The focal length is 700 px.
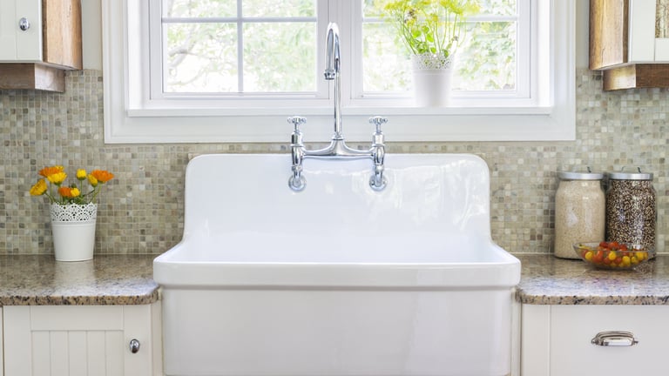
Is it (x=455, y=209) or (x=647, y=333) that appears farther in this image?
(x=455, y=209)

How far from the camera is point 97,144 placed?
213 cm

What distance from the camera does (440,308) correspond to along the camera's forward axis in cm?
157

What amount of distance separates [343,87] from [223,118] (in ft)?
1.28

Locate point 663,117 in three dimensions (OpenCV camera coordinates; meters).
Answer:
(0.99, -0.21, 2.11)

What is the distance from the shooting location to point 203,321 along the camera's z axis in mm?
1594

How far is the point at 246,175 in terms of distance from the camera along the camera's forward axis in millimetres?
2049

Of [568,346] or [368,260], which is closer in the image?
[568,346]

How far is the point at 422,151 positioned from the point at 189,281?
866 millimetres

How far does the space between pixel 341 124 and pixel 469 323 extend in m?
0.71

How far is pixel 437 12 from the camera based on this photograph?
86.8 inches

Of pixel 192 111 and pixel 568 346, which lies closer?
pixel 568 346

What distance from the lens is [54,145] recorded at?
213 cm

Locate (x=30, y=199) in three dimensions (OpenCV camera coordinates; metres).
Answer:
(-0.92, 0.04, 2.14)

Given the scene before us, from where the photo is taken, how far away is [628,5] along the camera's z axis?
1835mm

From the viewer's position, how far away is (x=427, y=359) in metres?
1.59

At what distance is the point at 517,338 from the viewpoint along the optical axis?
1614 mm

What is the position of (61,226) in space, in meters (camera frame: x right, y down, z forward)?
(-0.78, 0.11, 2.01)

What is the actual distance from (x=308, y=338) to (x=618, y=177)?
1030 millimetres

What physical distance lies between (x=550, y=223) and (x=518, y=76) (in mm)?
480

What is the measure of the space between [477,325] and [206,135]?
1.01 meters
